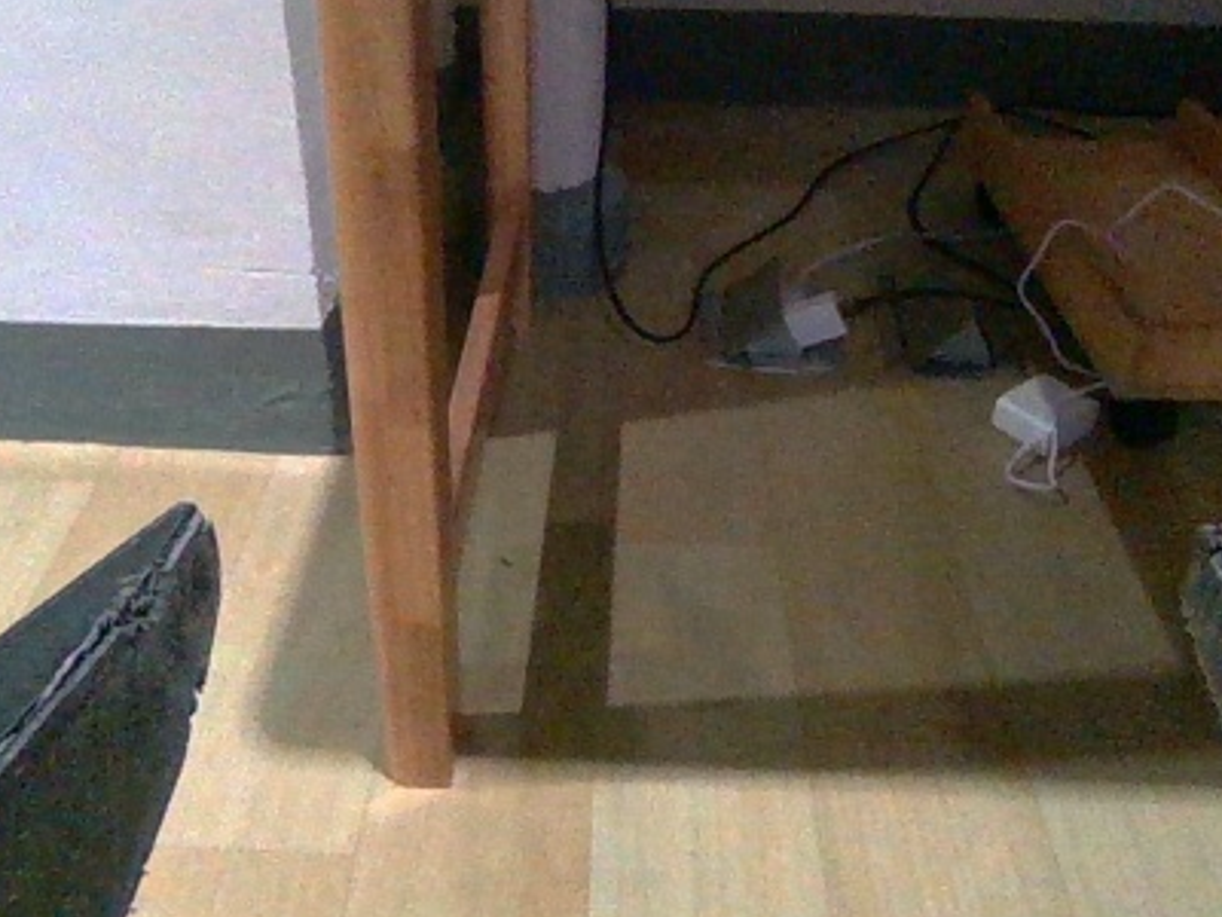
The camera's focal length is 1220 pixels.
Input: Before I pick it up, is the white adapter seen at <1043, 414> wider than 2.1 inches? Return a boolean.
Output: true
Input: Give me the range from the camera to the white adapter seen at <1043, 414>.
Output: ~0.945 meters
